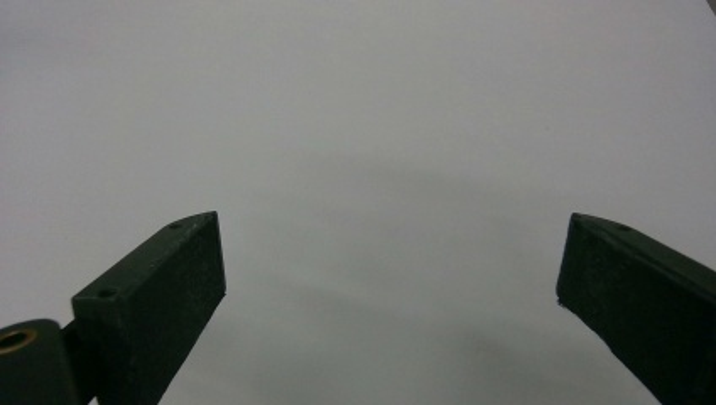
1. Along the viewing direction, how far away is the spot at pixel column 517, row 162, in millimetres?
Seen from the camera, the spot at pixel column 517, row 162 lies at a depth of 165 mm.
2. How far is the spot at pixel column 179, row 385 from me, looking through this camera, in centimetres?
The spot at pixel column 179, row 385 has a depth from the camera of 10.8 cm.
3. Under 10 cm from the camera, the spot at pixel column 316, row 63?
No
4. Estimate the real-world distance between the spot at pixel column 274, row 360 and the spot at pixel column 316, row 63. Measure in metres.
The distance from the spot at pixel column 274, row 360 to the spot at pixel column 316, row 63 is 0.165 m.
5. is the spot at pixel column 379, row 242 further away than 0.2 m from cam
No
